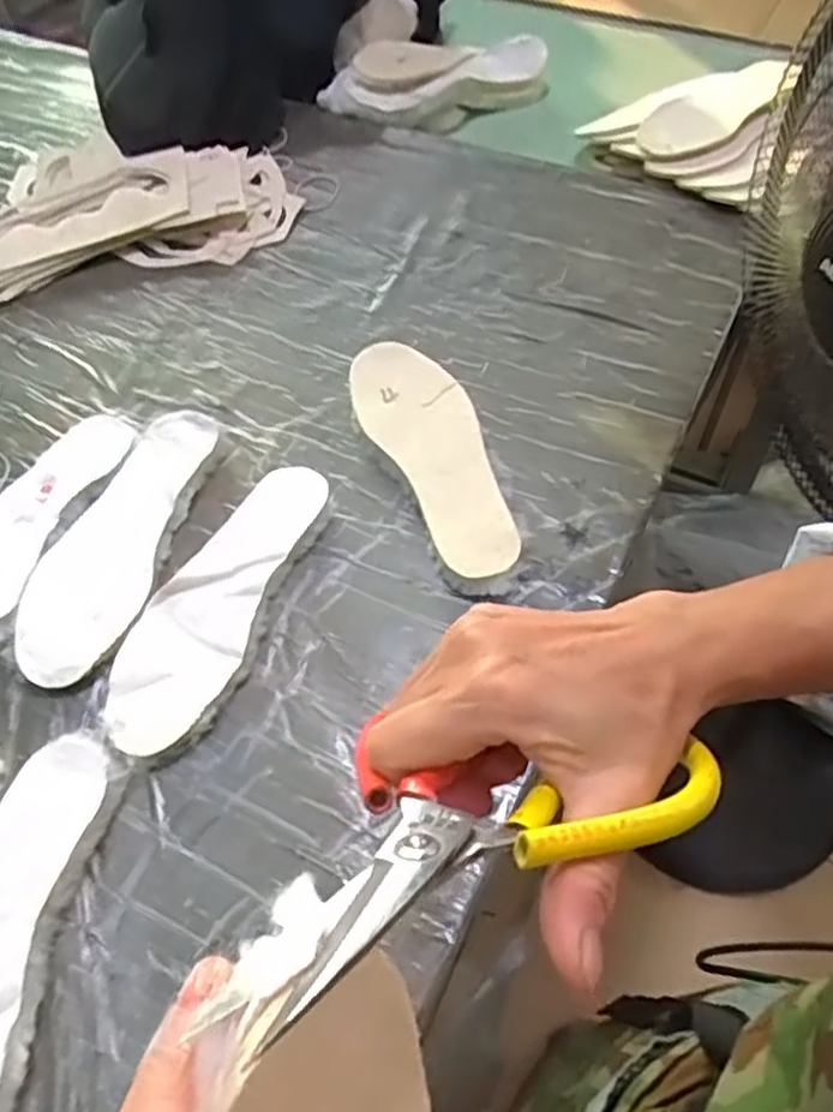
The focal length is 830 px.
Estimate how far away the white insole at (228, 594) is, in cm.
63.2
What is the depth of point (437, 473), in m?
0.67
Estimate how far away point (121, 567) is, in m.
0.66
